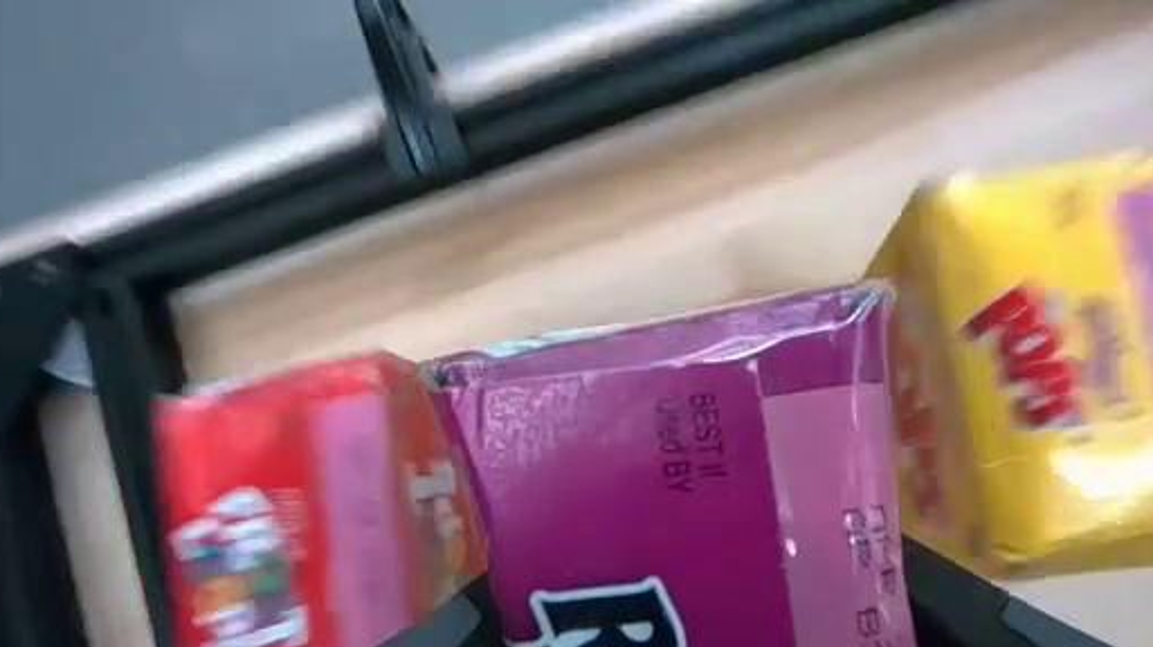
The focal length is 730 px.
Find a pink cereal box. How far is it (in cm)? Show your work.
Location: (677, 441)
Edges: (492, 588), (899, 545)
Size in pixels = √((899 - 492)² + (588 - 545)²) = 409 px
Real size ≈ 3.6 cm
Depth = focal length · real size / size in pixels = 730 · 3.6 / 409 = 6.4 cm
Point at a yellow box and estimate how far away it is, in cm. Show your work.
Location: (1077, 470)
Edges: (1037, 169), (1089, 568)
Size in pixels = √((1089 - 1037)² + (568 - 169)²) = 402 px
Real size ≈ 7.3 cm
Depth = focal length · real size / size in pixels = 730 · 7.3 / 402 = 13.3 cm
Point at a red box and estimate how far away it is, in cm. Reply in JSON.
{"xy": [322, 520], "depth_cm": 13.3}
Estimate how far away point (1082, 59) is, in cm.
25.7
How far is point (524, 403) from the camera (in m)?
0.064
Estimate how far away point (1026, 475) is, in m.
0.127
